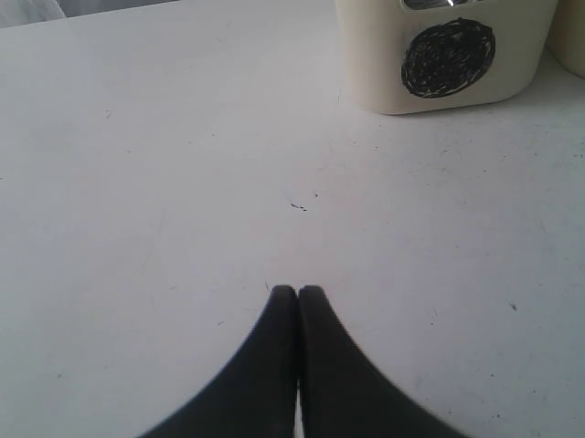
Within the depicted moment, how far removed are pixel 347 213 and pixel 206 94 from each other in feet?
0.730

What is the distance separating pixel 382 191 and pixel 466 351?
0.125 meters

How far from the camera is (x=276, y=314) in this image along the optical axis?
0.098 meters

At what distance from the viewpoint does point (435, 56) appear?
12.87 inches

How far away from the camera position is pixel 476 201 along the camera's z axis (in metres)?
0.299

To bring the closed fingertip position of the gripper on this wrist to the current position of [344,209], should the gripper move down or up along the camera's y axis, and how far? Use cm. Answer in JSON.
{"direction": "up", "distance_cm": 2.4}

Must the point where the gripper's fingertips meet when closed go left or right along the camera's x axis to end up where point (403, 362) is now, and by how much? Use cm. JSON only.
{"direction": "right", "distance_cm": 5.5}

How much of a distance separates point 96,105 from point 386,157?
30.9 cm

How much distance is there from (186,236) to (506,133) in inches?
9.82

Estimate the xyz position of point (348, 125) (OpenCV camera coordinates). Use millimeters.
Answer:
(49, -62, 380)

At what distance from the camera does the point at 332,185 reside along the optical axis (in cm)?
33.0

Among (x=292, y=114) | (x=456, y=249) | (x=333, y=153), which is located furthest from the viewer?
(x=292, y=114)

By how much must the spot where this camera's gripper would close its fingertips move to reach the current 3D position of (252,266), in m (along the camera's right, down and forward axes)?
(-0.026, 0.012, 0.167)

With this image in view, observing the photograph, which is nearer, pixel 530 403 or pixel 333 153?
pixel 530 403

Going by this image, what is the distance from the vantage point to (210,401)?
68 millimetres

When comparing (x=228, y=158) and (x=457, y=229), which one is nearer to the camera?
(x=457, y=229)

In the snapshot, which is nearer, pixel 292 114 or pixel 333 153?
pixel 333 153

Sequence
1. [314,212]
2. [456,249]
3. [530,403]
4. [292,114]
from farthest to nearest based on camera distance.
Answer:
[292,114] → [314,212] → [456,249] → [530,403]

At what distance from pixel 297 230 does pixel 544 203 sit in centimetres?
15.9

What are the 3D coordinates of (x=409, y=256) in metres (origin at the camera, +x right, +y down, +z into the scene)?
(0.073, 0.035, 0.275)

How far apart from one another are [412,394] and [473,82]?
23.6 cm

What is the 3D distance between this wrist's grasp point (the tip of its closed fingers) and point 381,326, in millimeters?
139

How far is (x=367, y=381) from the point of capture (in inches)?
2.91

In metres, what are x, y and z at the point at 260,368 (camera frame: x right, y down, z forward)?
(-0.005, 0.029, 0.078)

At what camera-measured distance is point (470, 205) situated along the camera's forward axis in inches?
11.70

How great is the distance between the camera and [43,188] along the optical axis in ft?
1.250

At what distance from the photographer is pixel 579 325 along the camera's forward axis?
0.230m
